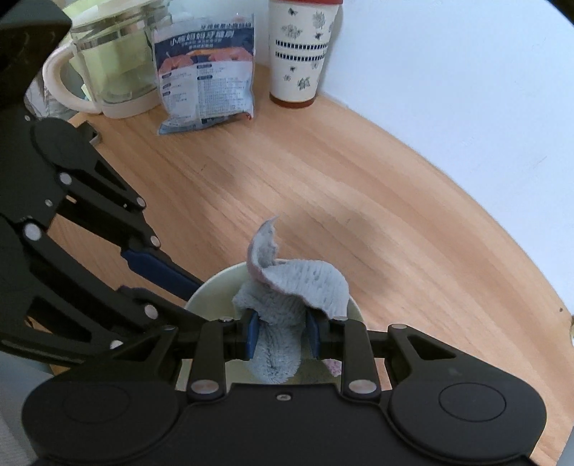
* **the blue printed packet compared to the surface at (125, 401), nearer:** surface at (125, 401)
